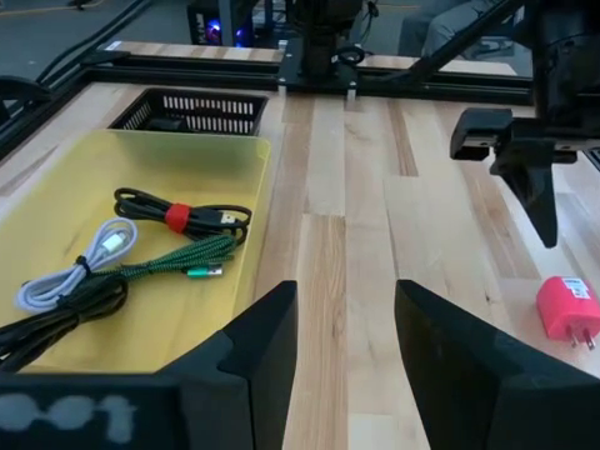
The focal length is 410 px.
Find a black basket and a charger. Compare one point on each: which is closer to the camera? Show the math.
Black basket: pixel (168, 110), depth ≈ 49.1 cm
Charger: pixel (568, 305), depth ≈ 30.0 cm
Compare the depths: 30.0 < 49.1
Closer to the camera: charger
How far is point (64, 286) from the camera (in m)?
0.292
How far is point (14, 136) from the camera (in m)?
0.495
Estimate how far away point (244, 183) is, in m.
0.431
